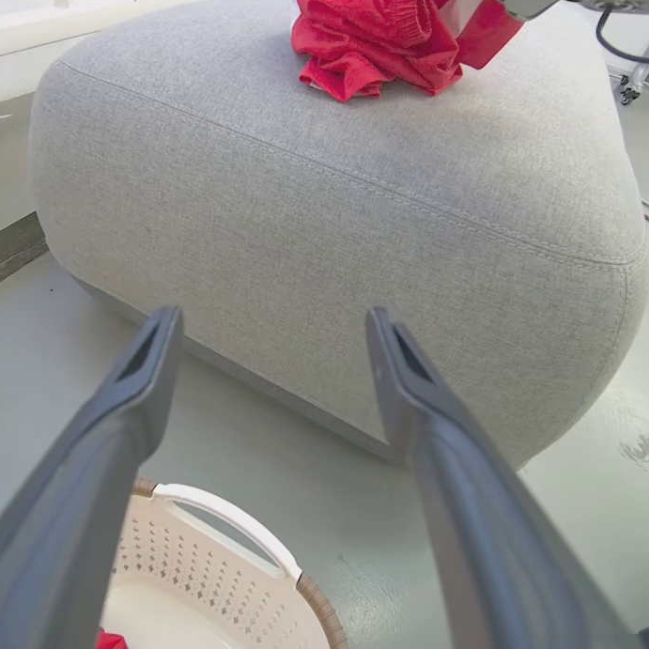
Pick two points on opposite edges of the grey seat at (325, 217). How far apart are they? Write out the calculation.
Physical size: about 50.0 cm
Edges: (32, 185), (646, 254)
Size in the image = sqrt((646 - 32)^2 + (254 - 185)^2) = 618 px
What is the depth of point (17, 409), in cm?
48.7
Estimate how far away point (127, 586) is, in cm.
38.2
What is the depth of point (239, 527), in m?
0.29
